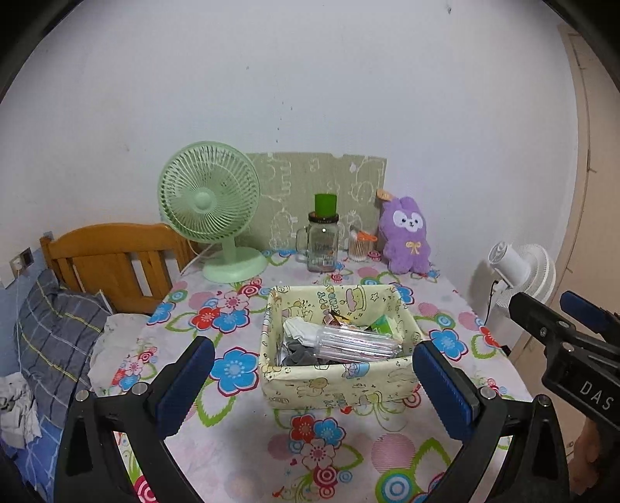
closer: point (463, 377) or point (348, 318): Point (463, 377)
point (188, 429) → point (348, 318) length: 0.298 metres
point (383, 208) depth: 0.632 metres
